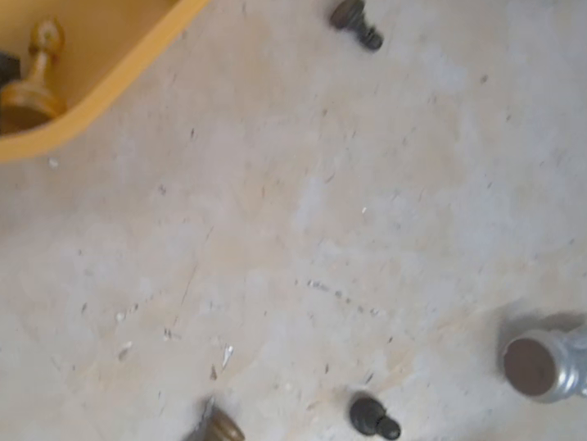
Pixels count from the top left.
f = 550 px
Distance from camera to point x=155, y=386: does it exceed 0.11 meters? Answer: Yep
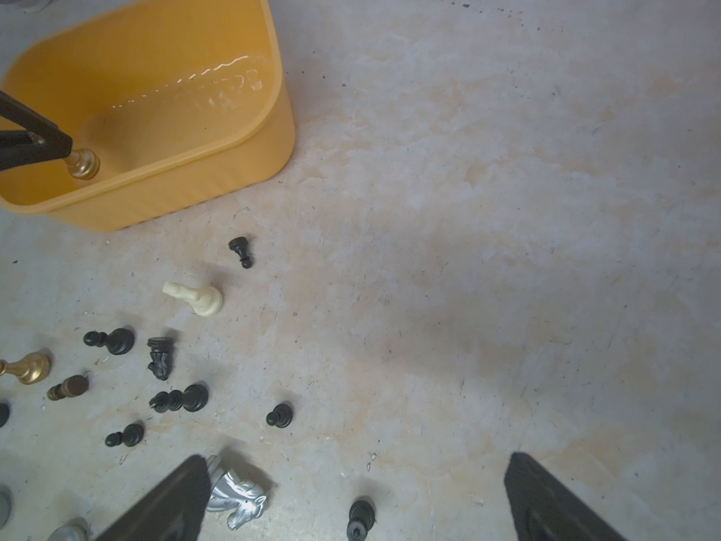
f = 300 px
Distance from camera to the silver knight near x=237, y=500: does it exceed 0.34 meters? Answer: Nope
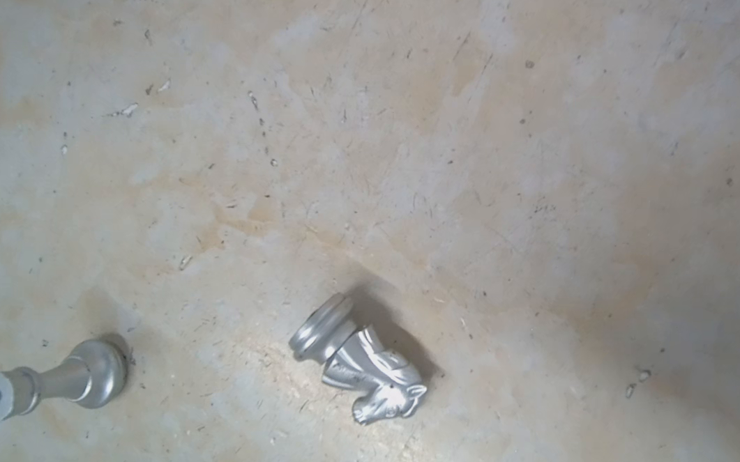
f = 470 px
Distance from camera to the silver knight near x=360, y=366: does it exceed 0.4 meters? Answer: Nope
